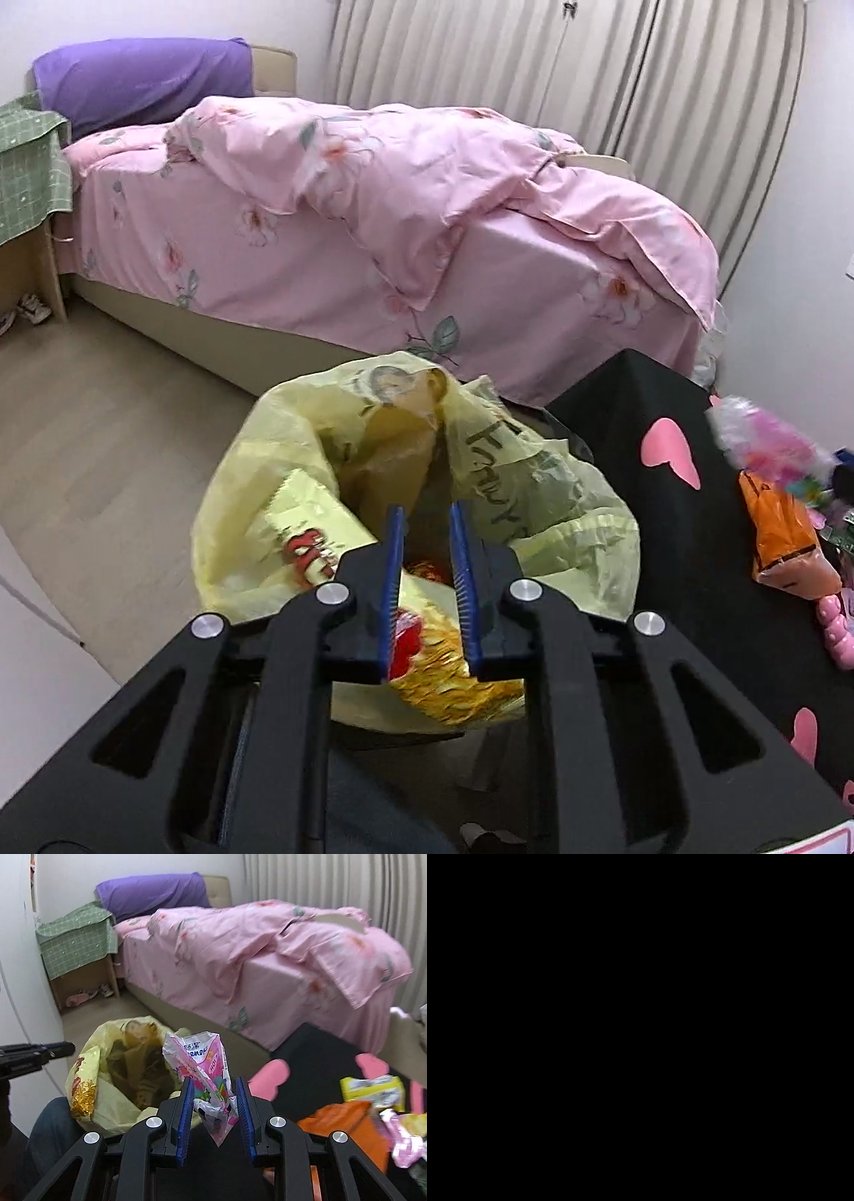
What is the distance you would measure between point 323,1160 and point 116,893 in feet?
6.75

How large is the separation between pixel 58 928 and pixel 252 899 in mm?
2300

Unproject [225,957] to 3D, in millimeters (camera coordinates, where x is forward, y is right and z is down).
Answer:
(563, 34, -198)

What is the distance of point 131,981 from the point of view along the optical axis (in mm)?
1478

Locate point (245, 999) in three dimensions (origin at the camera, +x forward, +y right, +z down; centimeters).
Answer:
(62.4, 9.6, -8.3)

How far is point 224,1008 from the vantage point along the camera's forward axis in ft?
2.36

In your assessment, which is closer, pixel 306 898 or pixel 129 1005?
pixel 129 1005

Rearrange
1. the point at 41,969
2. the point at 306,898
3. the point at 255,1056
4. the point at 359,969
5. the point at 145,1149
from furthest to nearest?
the point at 306,898 > the point at 41,969 > the point at 255,1056 > the point at 359,969 > the point at 145,1149

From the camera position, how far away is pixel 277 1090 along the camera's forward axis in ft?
0.85

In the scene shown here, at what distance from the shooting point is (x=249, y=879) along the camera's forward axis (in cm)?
222.1

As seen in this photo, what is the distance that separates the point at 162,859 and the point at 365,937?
2.18 m

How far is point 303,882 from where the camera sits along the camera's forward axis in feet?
5.68

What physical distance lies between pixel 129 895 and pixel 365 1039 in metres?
1.98

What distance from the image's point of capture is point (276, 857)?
1761 millimetres

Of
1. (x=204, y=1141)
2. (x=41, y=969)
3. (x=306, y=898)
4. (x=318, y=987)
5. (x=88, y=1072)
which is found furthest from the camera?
(x=306, y=898)

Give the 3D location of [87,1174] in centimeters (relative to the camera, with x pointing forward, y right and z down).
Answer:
(4.3, -3.9, 4.5)

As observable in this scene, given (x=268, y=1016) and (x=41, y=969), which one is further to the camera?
(x=41, y=969)

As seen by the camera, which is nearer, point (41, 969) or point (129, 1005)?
point (41, 969)

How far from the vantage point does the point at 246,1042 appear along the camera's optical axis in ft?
2.27

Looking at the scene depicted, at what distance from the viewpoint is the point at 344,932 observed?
0.37m

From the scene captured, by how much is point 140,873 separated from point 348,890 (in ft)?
6.79

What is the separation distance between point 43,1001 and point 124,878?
54.48 inches

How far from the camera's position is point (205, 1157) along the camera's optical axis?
189mm
